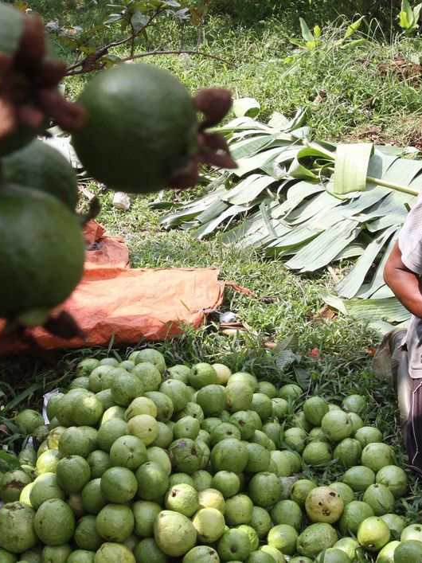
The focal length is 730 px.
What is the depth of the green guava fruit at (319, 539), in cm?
245.5
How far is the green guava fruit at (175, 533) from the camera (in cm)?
225.8
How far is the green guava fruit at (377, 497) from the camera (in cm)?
265.6
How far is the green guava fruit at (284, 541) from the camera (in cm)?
246.7
